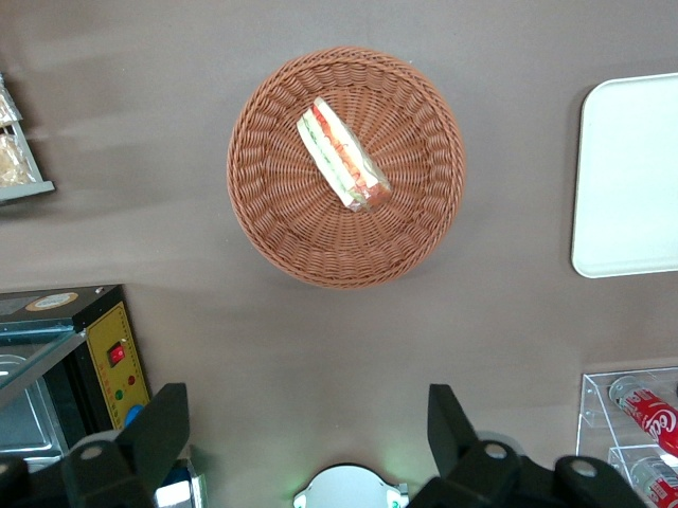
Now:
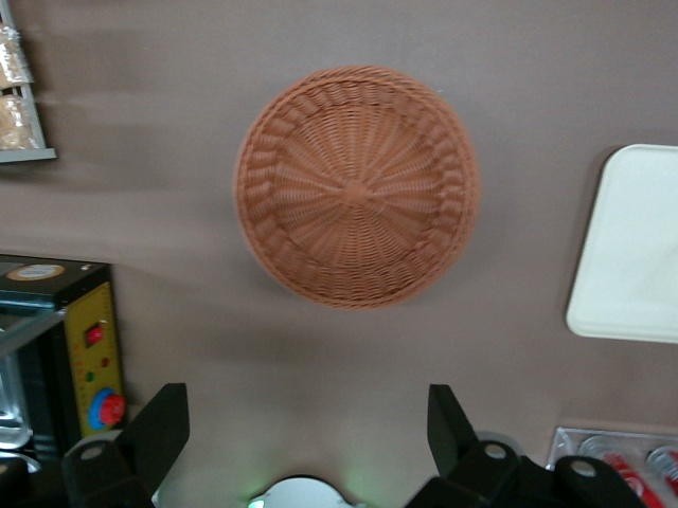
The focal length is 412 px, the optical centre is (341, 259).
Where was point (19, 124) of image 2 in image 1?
[15, 161]
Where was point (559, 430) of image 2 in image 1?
[585, 377]
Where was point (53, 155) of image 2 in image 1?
[51, 187]
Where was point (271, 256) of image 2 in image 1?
[275, 249]
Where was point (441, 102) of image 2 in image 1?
[412, 69]
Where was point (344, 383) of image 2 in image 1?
[366, 364]
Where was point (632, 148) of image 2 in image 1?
[607, 85]
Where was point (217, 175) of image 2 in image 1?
[210, 180]
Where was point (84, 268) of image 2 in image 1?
[97, 291]
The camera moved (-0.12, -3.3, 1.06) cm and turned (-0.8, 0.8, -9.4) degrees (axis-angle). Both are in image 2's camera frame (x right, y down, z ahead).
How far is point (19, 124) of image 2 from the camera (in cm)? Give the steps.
Same point in image 1: (15, 161)
Lens distortion: small
Corrected for the turn = (15, 161) rotated by (0.8, -0.8, 9.4) degrees = (25, 101)
Parallax in y = 101 − 124 = -23 px
Pixels from centre = 101 − 259 = -158 px
Depth = (focal length × move down − pixels from centre × move ahead) / parallax = (412 × (-3.3) − (-158) × 1.06) / (-23) = (-1359.6 − (-167.48)) / (-23) = -1192.12 / (-23) = 51.8 cm
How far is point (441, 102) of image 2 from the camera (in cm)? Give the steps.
Same point in image 1: (412, 69)
Lens distortion: small
Corrected for the turn = (412, 69) rotated by (0.8, -0.8, 9.4) degrees = (437, 76)
Parallax in y = 76 − 102 = -26 px
Pixels from centre = 76 − 259 = -183 px
Depth = (focal length × move down − pixels from centre × move ahead) / parallax = (412 × (-3.3) − (-183) × 1.06) / (-26) = (-1359.6 − (-193.98)) / (-26) = -1165.62 / (-26) = 44.8 cm
